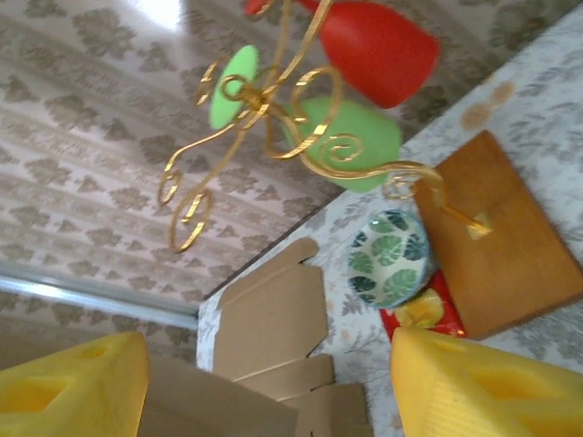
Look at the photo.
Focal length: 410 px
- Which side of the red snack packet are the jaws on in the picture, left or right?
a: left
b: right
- a
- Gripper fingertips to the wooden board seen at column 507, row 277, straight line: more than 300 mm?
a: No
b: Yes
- b
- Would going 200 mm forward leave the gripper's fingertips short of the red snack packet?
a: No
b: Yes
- b
